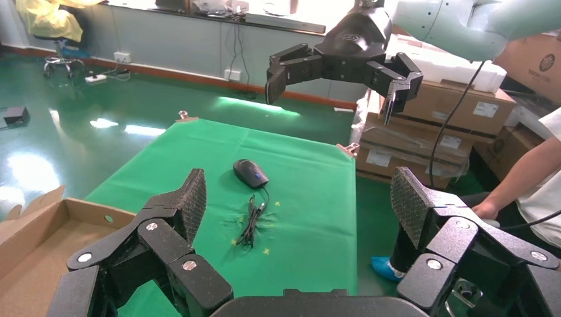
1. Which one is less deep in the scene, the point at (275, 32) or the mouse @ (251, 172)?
The mouse @ (251, 172), by the look of it.
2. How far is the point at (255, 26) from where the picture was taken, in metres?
Looks like 2.592 m.
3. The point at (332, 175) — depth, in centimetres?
It's 70.8 cm away.
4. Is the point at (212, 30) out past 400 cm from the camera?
nope
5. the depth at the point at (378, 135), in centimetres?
169.1 cm or so.
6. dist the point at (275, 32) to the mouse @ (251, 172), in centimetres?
Approximately 222.8 cm.
